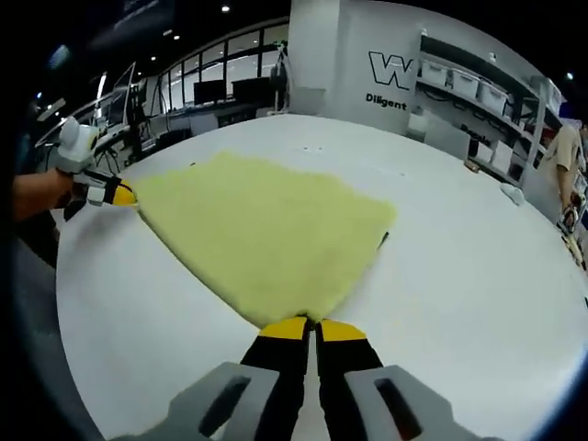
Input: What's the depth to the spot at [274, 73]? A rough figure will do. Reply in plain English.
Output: 74 inches, roughly.
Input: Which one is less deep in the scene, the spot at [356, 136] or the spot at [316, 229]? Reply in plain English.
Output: the spot at [316, 229]
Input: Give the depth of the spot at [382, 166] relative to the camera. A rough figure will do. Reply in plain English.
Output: About 15 inches.
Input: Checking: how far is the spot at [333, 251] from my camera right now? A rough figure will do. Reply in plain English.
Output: It's about 7 inches away.
